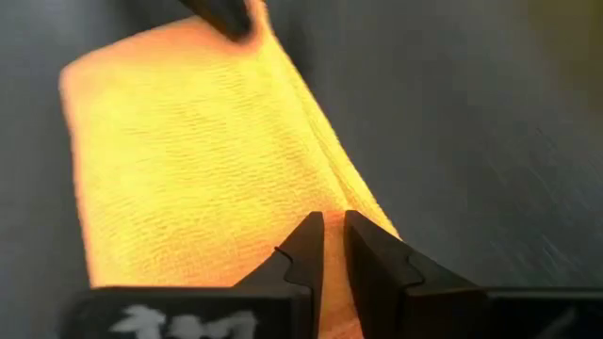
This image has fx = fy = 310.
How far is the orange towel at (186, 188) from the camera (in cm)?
12.9
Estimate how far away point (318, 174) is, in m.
0.122
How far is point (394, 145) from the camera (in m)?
0.148
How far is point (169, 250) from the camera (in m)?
0.117
